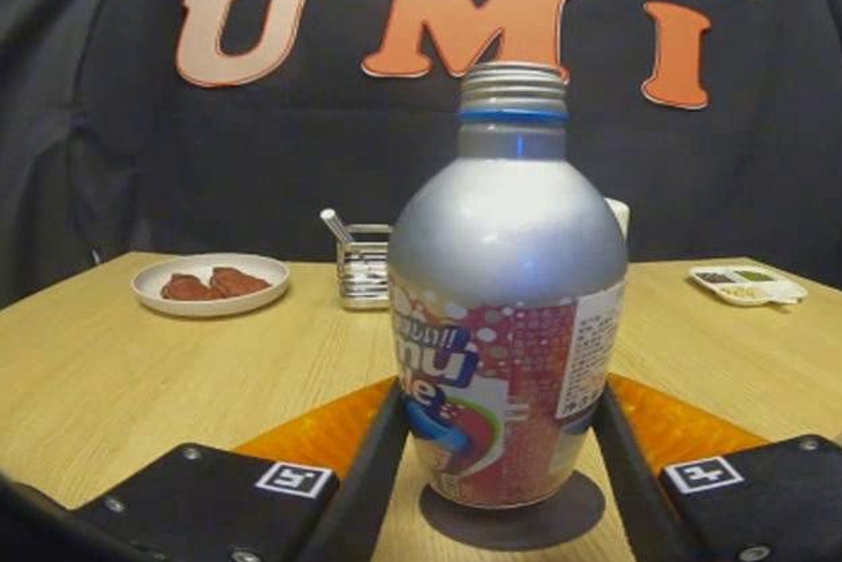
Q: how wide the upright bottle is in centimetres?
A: It measures about 5.5 cm.
